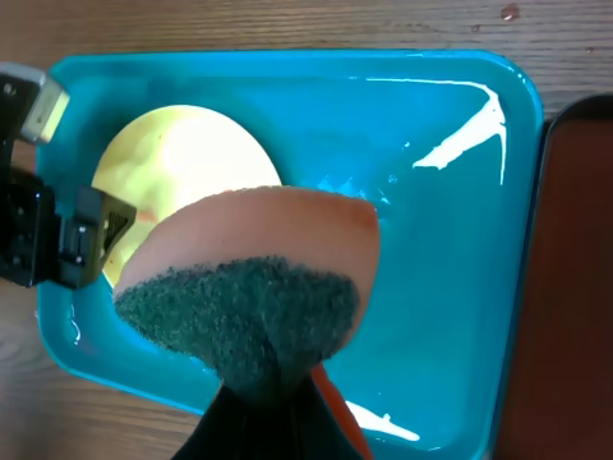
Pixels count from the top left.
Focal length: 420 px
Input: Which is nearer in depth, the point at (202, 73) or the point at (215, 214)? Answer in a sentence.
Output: Looking at the point at (202, 73) and the point at (215, 214), the camera sits closer to the point at (215, 214).
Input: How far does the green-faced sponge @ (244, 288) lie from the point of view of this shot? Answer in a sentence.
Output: Seen from the camera, the green-faced sponge @ (244, 288) lies at a depth of 73 millimeters.
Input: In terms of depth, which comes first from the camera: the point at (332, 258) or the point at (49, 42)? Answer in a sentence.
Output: Of the point at (332, 258) and the point at (49, 42), the lower depth value goes to the point at (332, 258).
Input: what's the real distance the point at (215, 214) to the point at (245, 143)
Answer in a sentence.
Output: The vector from the point at (215, 214) to the point at (245, 143) has a length of 257 millimeters.
